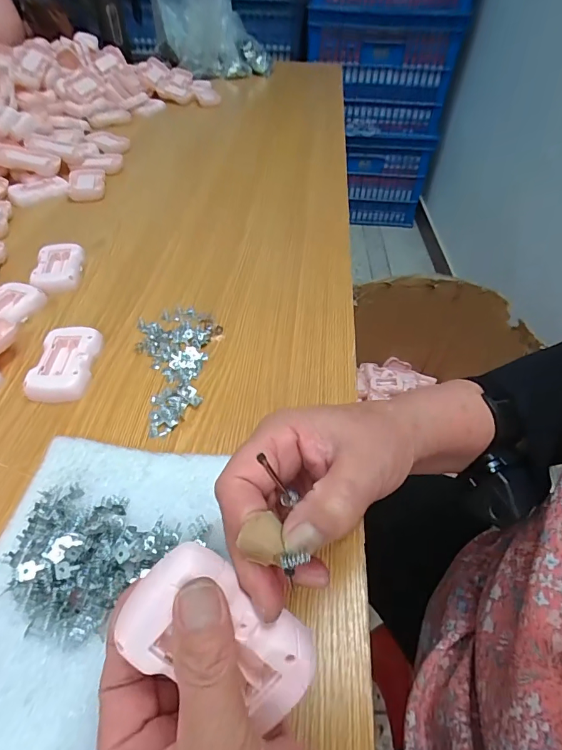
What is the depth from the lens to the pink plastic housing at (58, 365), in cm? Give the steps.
Edges: (76, 326), (48, 403)
Actual size across the line of sight ≈ 7.6 cm
Apparent size = √((76 − 48)² + (403 − 326)²) = 82 px
Focal length ≈ 420 px
Distance = focal length × actual size / apparent size = 420 × 7.6 / 82 = 38.9 cm
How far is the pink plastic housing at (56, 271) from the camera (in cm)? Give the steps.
Edges: (32, 271), (82, 271)
Actual size across the line of sight ≈ 6.0 cm
Apparent size = 82 − 32 = 50 px
Distance = focal length × actual size / apparent size = 420 × 6.0 / 50 = 50.4 cm
